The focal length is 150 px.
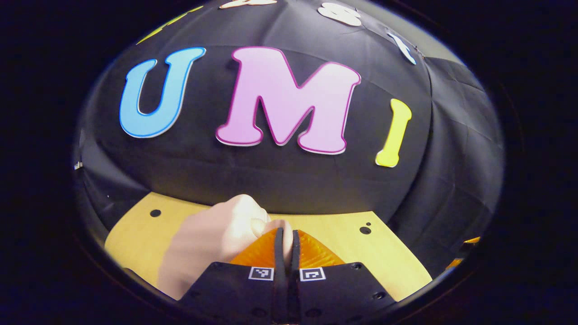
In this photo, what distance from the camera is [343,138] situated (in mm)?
406

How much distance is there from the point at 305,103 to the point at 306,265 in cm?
37.1

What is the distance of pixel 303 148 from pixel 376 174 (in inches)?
13.03

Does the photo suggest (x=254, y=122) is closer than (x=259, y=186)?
Yes

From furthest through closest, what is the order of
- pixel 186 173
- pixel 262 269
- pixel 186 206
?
pixel 186 206 → pixel 186 173 → pixel 262 269

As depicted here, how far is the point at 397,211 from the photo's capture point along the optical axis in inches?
26.80

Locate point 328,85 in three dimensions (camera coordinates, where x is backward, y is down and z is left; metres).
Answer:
(-0.332, -0.246, -0.099)

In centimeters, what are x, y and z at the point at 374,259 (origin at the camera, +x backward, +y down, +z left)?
(-36.0, 39.4, -30.3)

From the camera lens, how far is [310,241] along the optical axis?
106mm

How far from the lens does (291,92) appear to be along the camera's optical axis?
325 mm

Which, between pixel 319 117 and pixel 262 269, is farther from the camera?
pixel 319 117

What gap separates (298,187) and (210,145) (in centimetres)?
30.8

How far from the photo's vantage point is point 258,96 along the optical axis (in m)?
0.315

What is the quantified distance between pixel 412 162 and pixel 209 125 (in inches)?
32.29

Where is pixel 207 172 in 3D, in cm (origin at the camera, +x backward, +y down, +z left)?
(-39.7, 2.5, 25.8)

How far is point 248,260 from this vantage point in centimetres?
7.5

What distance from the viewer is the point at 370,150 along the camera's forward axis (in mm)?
449

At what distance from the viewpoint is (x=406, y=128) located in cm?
43.9

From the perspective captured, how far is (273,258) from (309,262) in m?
0.024

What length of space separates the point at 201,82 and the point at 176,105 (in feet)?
0.319

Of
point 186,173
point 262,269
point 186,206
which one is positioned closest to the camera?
point 262,269

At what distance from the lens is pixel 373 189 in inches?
21.59

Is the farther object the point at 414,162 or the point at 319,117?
the point at 414,162
